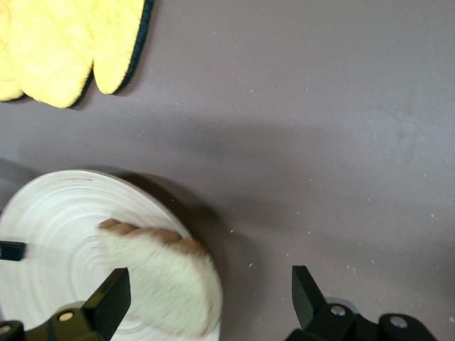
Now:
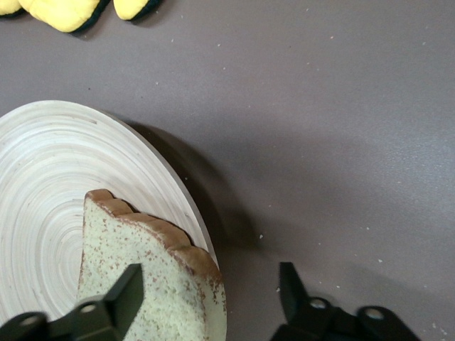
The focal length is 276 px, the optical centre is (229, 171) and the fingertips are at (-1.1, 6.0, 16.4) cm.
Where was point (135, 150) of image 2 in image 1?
[124, 192]
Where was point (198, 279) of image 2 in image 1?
[190, 256]
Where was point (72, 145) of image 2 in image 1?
[76, 198]
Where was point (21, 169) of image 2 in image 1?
[42, 225]
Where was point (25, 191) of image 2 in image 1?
[48, 241]
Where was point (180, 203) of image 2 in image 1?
[165, 216]
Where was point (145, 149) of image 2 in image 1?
[131, 190]
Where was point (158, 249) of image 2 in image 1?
[159, 248]
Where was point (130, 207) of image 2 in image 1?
[131, 226]
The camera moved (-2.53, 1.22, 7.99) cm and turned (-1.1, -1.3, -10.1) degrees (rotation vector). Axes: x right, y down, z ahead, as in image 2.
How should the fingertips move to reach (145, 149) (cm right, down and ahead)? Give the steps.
Same point in image 1: (131, 190)
Lens distortion: small
Corrected for the turn = (131, 190) rotated by (1.1, 1.3, 10.1) degrees = (137, 168)
Disparity in y = 168 − 149 = 19 px
Pixels from centre = 168 − 171 = -3 px
Depth = (focal length × move down − pixels from centre × move ahead) / disparity = (276 × 1.22 − (-3) × 7.99) / 19 = (336.72 − (-23.97)) / 19 = 360.69 / 19 = 19.0 cm
Right of the camera = (x − centre x) × depth / focal length = (145 − 229) × 19.0 / 276 = -5.8 cm
Down from the camera = (y − centre y) × depth / focal length = (149 − 171) × 19.0 / 276 = -1.5 cm
Offset = (right, down, depth) − fingertips = (-5.8, -1.5, 19.0) − (-1.1, 6.0, 16.4) = (-4.7, -7.5, 2.6) cm
Is that point where the fingertips would close? no
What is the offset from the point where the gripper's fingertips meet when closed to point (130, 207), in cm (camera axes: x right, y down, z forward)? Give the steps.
Same point in image 1: (131, 226)
Lens distortion: small
Corrected for the turn = (131, 226) rotated by (1.1, 1.3, 10.1) degrees = (131, 203)
Disparity in y = 203 − 207 = -4 px, too small to triangulate
Depth ≈ 22.1 cm
Right of the camera = (x − centre x) × depth / focal length = (130 − 229) × 22.1 / 276 = -7.9 cm
Down from the camera = (y − centre y) × depth / focal length = (207 − 171) × 22.1 / 276 = 2.9 cm
Offset = (right, down, depth) − fingertips = (-7.9, 2.9, 22.1) − (-1.1, 6.0, 16.4) = (-6.8, -3.1, 5.7) cm
Is that point where the fingertips would close? no
